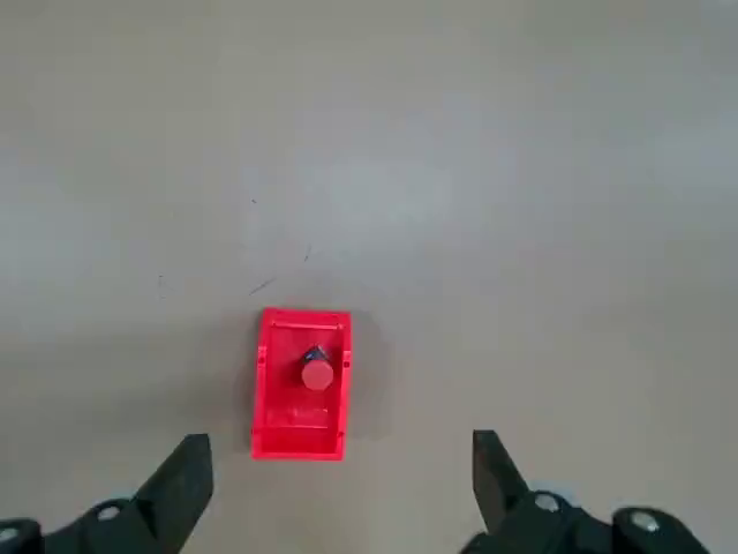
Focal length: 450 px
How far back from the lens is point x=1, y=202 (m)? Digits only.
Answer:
0.549
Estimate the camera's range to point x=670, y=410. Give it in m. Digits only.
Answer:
0.676
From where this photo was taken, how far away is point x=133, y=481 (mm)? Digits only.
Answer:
596
